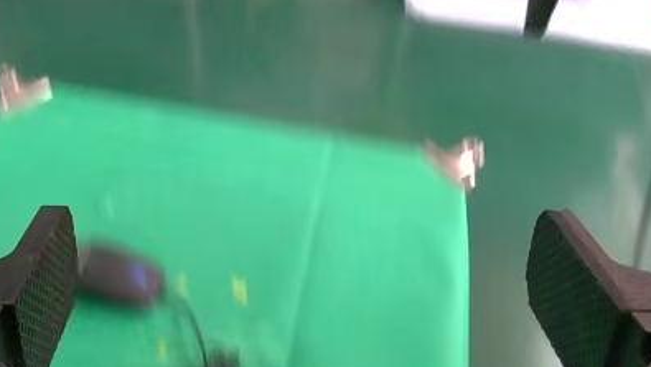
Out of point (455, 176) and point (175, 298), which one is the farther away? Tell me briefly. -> For point (455, 176) versus point (175, 298), the deeper object is point (455, 176).
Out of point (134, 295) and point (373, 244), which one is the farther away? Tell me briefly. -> For point (134, 295) versus point (373, 244), the deeper object is point (373, 244).
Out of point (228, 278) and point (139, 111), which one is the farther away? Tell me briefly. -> For point (228, 278) versus point (139, 111), the deeper object is point (139, 111).
